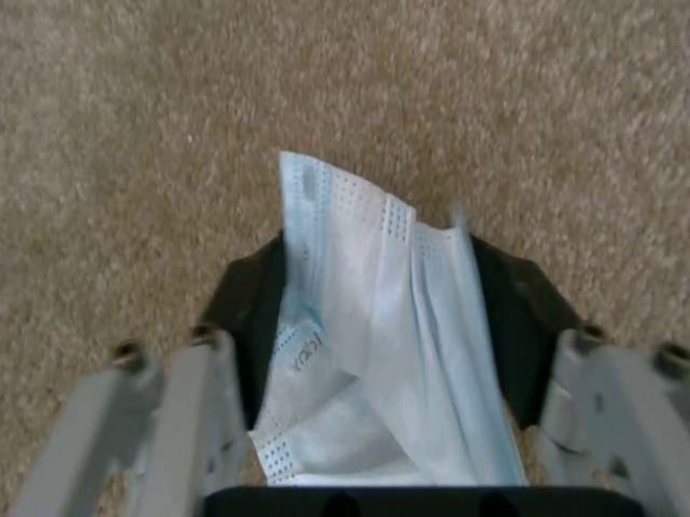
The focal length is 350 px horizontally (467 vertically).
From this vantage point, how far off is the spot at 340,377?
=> I'd say 11.1 centimeters.
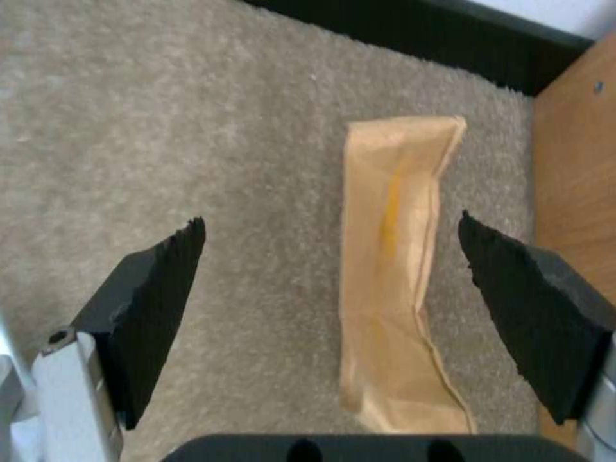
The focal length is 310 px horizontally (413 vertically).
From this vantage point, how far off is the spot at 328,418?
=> I'd say 23.3 centimeters.
